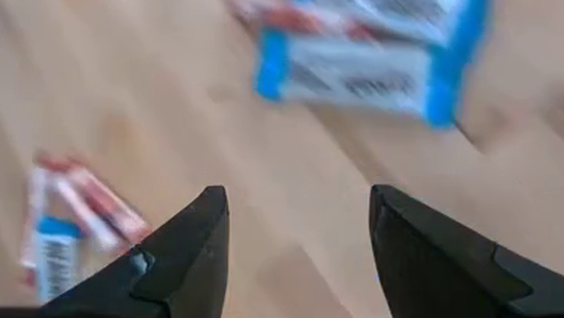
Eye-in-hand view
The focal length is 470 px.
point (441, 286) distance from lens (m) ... 0.076
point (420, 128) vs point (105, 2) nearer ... point (420, 128)
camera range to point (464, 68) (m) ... 0.190
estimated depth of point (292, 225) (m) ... 0.227
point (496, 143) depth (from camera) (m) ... 0.191
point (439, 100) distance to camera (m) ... 0.193
